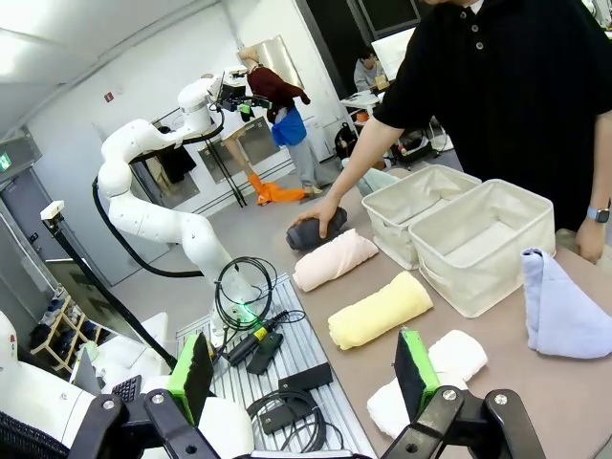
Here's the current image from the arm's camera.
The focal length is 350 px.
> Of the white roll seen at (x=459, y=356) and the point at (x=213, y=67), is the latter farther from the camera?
Yep
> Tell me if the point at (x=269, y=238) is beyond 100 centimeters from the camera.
Yep
